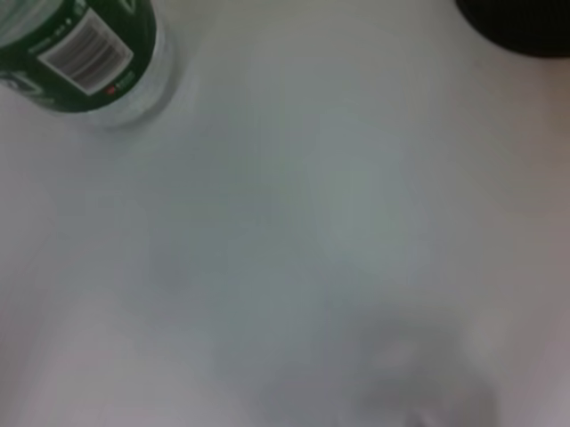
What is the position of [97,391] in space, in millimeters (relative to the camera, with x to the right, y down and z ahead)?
(-75, 69, 211)

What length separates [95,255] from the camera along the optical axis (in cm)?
21.8

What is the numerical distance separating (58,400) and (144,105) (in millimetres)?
121

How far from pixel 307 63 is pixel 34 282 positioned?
14.2cm

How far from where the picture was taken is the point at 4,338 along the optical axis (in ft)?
0.714

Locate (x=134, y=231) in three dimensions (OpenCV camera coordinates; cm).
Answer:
(-6.3, 0.7, 21.8)

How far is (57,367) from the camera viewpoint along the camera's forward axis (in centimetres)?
21.4

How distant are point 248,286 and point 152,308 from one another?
39 mm

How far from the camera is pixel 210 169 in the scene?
218 millimetres

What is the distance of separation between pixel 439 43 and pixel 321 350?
0.425ft

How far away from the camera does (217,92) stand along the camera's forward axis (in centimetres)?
22.2

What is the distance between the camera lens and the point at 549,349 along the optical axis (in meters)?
0.196

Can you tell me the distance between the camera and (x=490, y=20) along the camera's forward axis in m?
0.206

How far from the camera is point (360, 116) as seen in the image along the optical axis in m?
0.215

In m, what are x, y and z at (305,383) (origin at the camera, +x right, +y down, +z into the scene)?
(0.005, 0.064, 0.203)

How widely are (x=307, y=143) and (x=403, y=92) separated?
0.141 feet

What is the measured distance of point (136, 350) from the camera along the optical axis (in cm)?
21.2
